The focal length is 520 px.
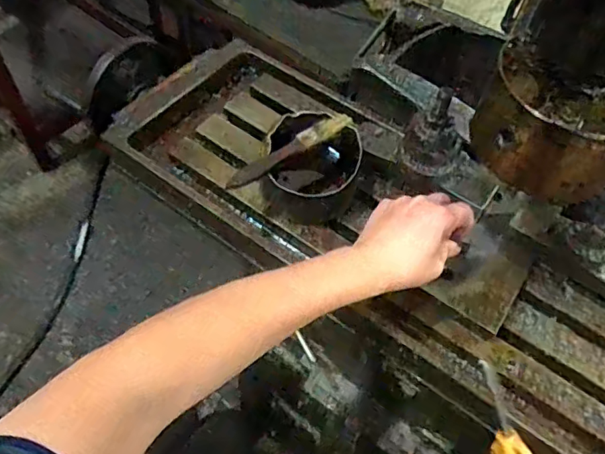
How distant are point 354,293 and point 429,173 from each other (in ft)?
0.624

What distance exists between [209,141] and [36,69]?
188.7 centimetres

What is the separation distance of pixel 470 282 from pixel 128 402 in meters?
0.341

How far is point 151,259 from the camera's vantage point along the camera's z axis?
5.559 feet

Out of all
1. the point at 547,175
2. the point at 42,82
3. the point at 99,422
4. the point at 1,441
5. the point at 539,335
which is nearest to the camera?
the point at 1,441

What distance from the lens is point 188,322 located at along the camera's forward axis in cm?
32.4

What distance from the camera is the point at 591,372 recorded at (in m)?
0.483

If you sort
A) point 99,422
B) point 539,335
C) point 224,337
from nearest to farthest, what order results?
point 99,422 < point 224,337 < point 539,335

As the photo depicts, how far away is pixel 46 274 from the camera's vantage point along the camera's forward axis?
157.2 centimetres

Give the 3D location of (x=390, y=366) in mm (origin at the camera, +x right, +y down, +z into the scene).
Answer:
(89, 141, 528)

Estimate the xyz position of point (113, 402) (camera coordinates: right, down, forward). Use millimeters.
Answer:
(-100, 92, 276)

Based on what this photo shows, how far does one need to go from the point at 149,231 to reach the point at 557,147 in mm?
1456

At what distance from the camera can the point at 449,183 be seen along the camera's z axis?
1.775ft

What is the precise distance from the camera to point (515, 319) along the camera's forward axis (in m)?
0.506

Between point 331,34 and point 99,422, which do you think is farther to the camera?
point 331,34

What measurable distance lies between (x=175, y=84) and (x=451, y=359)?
1.550 feet

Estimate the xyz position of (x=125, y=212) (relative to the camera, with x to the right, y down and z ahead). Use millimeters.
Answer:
(-551, -44, 1628)

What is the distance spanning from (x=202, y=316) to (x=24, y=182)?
1648mm

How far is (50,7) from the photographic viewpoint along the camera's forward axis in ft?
6.731

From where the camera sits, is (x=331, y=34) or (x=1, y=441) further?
(x=331, y=34)

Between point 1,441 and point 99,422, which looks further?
point 99,422

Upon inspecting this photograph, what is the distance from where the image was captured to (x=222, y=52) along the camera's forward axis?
0.718 meters

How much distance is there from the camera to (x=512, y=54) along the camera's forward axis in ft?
1.318
